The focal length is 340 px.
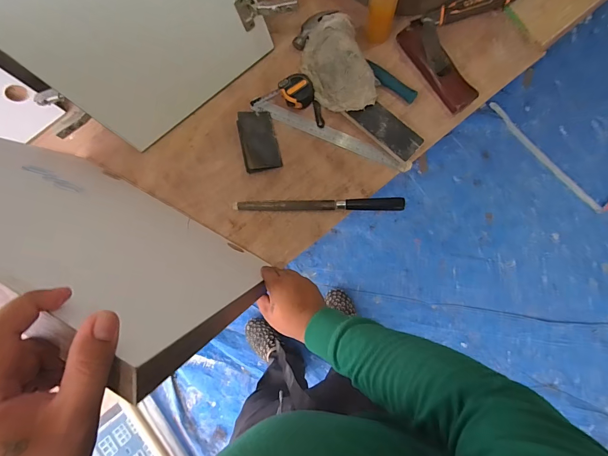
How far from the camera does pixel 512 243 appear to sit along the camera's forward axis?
4.057 ft

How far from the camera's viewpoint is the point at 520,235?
1.245 m

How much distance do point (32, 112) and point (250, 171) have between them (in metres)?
0.438

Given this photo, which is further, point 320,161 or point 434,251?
point 434,251

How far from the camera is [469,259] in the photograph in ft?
4.040

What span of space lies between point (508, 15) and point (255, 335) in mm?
1130

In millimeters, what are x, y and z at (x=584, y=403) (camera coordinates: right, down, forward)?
(966, 606, 1158)

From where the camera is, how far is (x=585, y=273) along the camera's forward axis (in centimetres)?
119.2

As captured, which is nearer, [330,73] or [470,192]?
[330,73]

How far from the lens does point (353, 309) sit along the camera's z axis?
121.0 cm

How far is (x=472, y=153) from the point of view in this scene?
4.119 feet

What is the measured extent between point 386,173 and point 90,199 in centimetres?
49.3

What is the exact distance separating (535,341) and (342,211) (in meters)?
1.007

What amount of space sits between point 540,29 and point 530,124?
27.63 inches

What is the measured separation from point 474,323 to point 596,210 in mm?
608

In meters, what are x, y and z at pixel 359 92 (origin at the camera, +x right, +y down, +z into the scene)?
(0.105, -0.255, 0.633)

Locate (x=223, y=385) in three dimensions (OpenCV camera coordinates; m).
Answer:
(-0.298, 0.582, 1.244)

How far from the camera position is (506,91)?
128.5 centimetres

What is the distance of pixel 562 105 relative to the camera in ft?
4.223

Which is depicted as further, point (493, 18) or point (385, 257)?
point (385, 257)

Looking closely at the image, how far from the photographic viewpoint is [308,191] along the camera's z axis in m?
0.655
